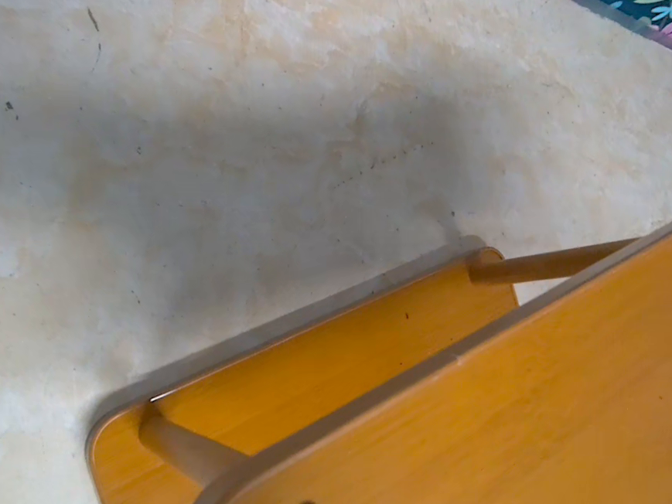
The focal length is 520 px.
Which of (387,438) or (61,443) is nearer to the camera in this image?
(387,438)

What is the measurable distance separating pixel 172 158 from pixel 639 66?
0.492 metres

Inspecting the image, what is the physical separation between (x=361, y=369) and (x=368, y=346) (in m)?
0.013

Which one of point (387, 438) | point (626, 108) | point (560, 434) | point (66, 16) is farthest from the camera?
point (626, 108)

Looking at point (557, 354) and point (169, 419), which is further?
point (169, 419)

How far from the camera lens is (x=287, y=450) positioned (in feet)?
0.394

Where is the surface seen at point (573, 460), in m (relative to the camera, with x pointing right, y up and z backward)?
(0.074, -0.063, -0.176)

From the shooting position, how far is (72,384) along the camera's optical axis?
0.723 feet

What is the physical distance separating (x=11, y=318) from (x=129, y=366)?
0.057 metres

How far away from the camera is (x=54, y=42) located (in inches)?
9.47

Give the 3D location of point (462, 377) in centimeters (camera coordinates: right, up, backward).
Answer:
(3.4, -3.4, -15.3)

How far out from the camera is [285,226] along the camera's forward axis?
11.84 inches

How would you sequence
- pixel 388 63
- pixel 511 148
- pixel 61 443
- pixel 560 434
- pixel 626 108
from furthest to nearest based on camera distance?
pixel 626 108, pixel 511 148, pixel 388 63, pixel 61 443, pixel 560 434

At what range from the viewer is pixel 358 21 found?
1.177ft

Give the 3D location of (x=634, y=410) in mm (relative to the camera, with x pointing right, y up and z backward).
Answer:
(103, -53, -200)

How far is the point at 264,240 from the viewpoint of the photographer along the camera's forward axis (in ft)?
0.957

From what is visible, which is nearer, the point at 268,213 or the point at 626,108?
the point at 268,213

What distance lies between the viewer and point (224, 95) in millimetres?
291

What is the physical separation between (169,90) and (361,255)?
0.478ft

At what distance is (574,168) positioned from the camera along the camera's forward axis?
0.476 meters

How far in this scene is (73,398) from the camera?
21.9 cm

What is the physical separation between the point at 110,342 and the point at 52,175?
8.0 centimetres
